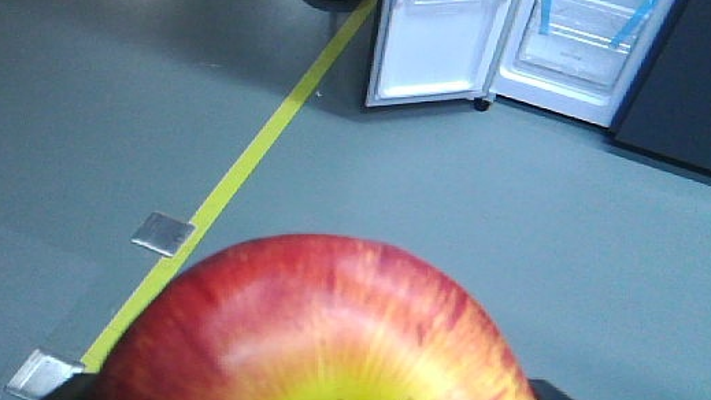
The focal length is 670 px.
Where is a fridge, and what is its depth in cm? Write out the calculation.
Position in the image: (551, 30)
Endpoints: (377, 14), (654, 38)
Span in pixels = √((654 − 377)² + (38 − 14)²) = 278 px
Physical span ≈ 75.4 cm
Distance = focal length × physical span ÷ span in pixels = 670 × 75.4 ÷ 278 = 181.7 cm
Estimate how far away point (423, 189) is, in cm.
184.9
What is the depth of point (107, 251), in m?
1.647
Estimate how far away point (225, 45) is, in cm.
223.3
